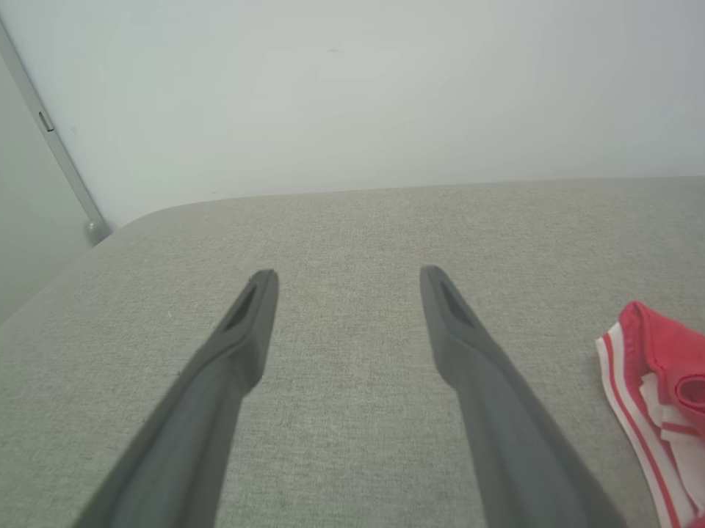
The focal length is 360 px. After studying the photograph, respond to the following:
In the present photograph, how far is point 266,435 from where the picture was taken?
206 mm

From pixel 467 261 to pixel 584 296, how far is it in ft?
0.30

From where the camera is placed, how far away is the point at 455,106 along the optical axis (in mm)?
585

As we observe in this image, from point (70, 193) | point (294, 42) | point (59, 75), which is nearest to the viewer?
point (294, 42)

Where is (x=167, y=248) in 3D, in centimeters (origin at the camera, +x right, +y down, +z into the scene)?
(-20.5, -1.7, 40.3)

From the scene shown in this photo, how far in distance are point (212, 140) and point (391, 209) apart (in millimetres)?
444

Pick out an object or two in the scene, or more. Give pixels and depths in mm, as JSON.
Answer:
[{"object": "grey strip", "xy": [42, 122], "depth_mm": 687}]

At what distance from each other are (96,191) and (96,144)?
0.383ft

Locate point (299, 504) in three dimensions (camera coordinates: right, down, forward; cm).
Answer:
(-2.6, 11.9, 17.8)

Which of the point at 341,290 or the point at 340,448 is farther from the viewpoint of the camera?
the point at 341,290

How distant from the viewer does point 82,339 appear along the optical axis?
29.5 cm

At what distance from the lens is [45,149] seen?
69.9cm

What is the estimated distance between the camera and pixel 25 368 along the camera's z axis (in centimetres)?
27.8

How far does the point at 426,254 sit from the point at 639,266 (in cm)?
17.2

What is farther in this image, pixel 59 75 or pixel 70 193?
pixel 70 193

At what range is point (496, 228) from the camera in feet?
1.15

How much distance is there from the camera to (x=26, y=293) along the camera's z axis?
2.208ft

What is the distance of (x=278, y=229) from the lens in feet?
1.33
